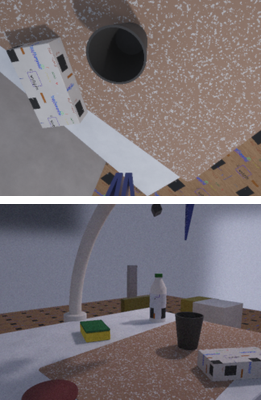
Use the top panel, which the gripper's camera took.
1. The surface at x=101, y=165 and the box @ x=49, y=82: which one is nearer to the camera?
The box @ x=49, y=82 is the nearer one.
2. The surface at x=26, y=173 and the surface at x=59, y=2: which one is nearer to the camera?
The surface at x=59, y=2 is the nearer one.
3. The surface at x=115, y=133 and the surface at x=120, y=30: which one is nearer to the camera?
The surface at x=120, y=30 is the nearer one.
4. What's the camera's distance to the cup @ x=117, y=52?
I'd estimate 14 inches.
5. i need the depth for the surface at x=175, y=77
It's about 15 inches away.
